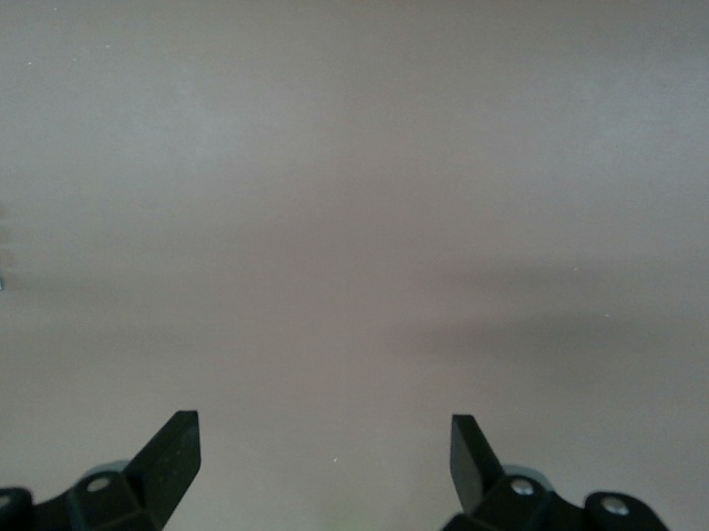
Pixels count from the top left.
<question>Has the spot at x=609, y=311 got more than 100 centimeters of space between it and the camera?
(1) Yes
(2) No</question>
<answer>2</answer>
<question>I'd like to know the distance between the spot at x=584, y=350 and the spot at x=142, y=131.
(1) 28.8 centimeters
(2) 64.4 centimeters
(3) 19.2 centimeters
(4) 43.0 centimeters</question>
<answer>2</answer>
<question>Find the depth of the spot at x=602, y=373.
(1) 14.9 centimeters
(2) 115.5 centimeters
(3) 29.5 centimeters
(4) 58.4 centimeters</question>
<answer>4</answer>
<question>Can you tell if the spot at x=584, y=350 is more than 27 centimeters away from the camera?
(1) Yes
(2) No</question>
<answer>1</answer>
